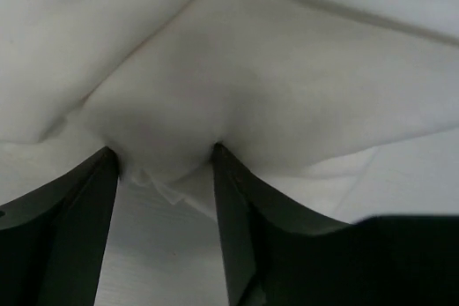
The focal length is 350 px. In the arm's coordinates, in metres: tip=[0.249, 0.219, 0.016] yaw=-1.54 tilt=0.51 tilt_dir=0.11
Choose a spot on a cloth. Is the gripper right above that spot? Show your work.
Cloth: at (69, 26)
Spot straight below the gripper: (165, 154)
Error right in the picture ≈ -0.036 m
Error up in the picture ≈ 0.054 m
Picture right, in the arm's axes = (cos(yaw), sin(yaw)) = (cos(-1.54), sin(-1.54)) = (0.031, -1.000)
Picture up, in the arm's axes = (-sin(yaw), cos(yaw)) = (1.000, 0.031)
Move = error right * picture right + error up * picture up = -0.036 * (0.031, -1.000) + 0.054 * (1.000, 0.031) = (0.053, 0.038) m
Target = tip + move = (0.249, 0.219) + (0.053, 0.038) = (0.302, 0.257) m
Distance to move = sqrt(0.053^2 + 0.038^2) = 0.065 m
Lined up (within 0.02 m)? 0.065 >= 0.02, so no
